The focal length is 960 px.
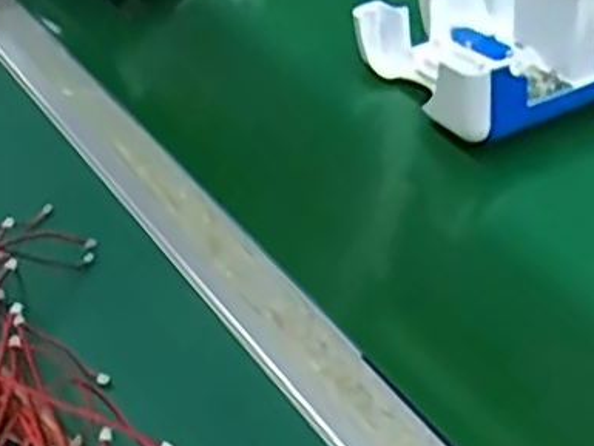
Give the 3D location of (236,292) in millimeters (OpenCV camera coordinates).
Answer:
(-32, 37, 504)

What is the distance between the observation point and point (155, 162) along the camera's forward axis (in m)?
0.585

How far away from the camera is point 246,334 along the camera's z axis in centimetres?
48.9

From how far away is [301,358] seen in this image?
1.532 feet

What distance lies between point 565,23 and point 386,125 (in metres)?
0.135

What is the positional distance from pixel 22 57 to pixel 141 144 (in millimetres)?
168

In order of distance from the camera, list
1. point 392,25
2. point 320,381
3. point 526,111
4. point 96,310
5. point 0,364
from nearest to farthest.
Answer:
1. point 0,364
2. point 320,381
3. point 96,310
4. point 526,111
5. point 392,25

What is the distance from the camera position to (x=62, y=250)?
19.86 inches

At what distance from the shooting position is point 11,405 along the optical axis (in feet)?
1.280

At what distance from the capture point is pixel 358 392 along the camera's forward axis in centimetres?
44.8

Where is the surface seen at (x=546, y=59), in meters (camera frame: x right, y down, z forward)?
(0.157, -0.102, 0.617)

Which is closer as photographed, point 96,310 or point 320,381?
point 320,381

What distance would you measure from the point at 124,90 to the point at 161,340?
0.290 meters

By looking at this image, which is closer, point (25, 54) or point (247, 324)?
point (247, 324)

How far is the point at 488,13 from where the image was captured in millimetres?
678

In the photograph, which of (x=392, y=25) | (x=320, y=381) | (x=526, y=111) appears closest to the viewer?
(x=320, y=381)

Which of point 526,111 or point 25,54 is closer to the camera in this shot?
point 526,111

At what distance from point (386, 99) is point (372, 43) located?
4.1 cm

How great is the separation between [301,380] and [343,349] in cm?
2.6

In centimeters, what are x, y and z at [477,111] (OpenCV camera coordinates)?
(10.1, -6.2, 54.9)

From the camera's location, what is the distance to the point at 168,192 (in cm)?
56.2

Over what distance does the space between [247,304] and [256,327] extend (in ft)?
0.053

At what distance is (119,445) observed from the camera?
0.378m
